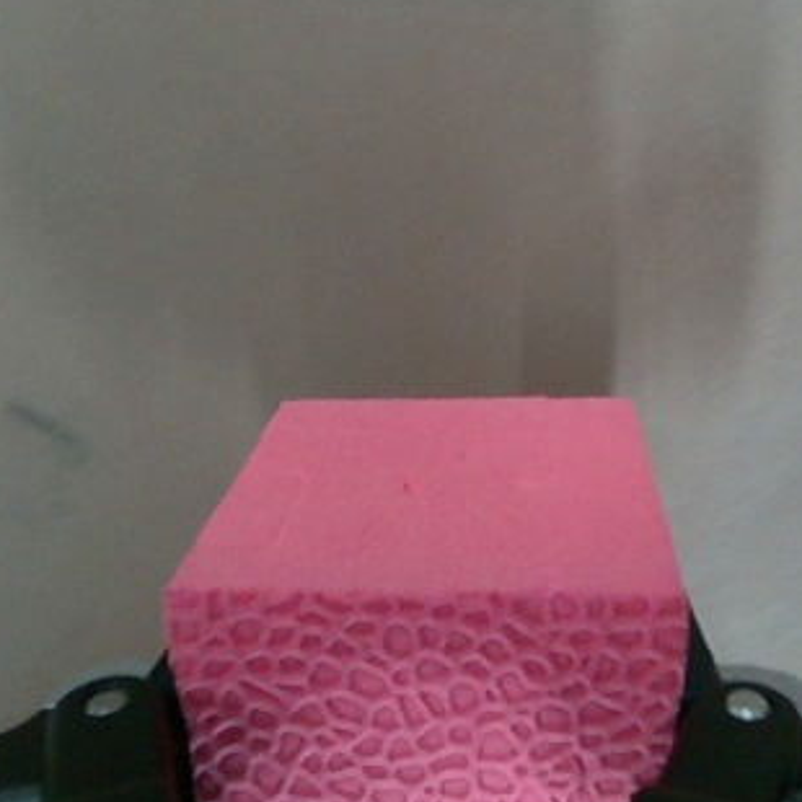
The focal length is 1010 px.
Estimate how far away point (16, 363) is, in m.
0.21
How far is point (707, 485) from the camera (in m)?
0.20
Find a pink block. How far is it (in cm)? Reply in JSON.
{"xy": [430, 617], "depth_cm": 12.0}
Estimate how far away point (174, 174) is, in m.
0.20
